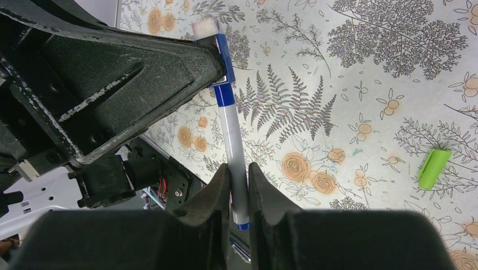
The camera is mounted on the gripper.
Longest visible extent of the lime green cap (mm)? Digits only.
40

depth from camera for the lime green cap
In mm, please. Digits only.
224

